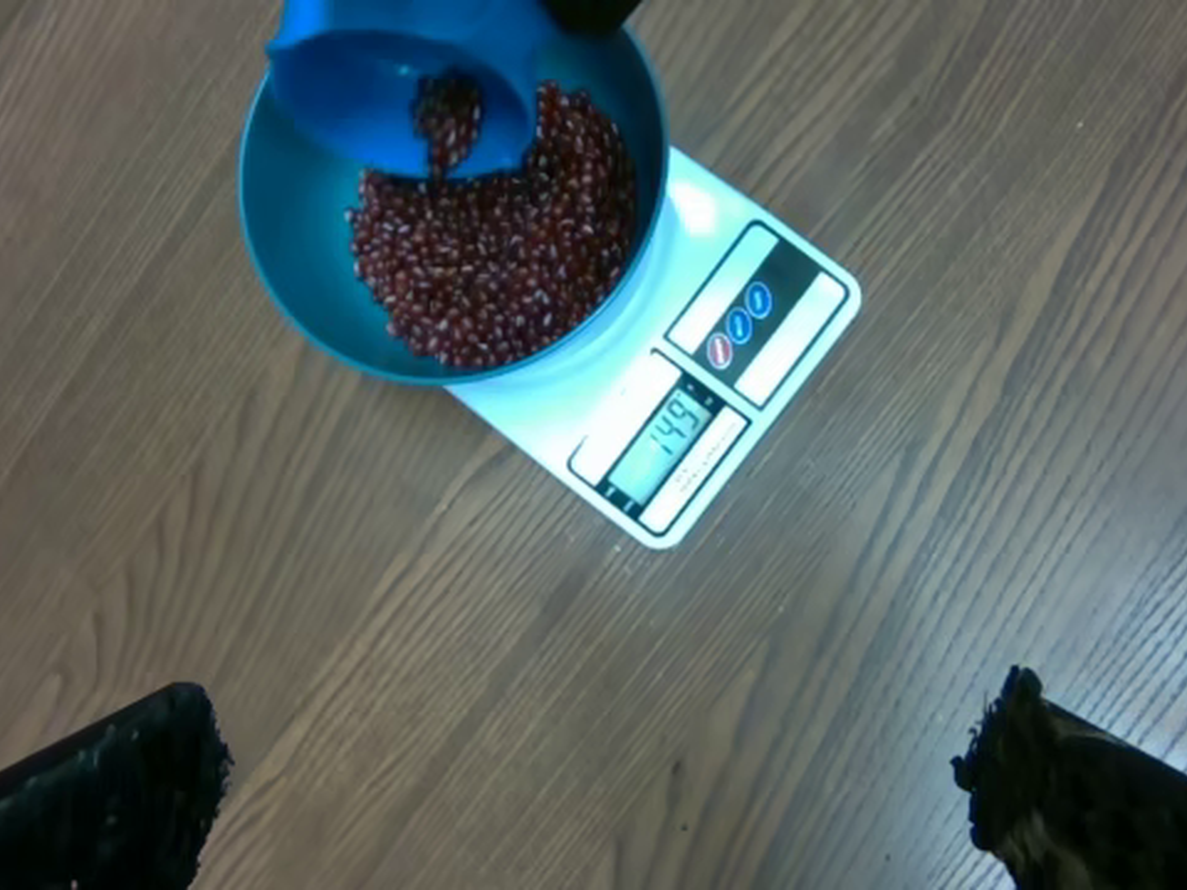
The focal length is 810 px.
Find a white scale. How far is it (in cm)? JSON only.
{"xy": [641, 411], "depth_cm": 36.5}
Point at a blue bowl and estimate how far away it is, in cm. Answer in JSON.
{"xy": [295, 176], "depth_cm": 33.3}
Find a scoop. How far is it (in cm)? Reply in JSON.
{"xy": [354, 50], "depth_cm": 25.8}
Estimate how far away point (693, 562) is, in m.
0.375
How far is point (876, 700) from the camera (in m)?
0.358
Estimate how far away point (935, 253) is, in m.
0.368
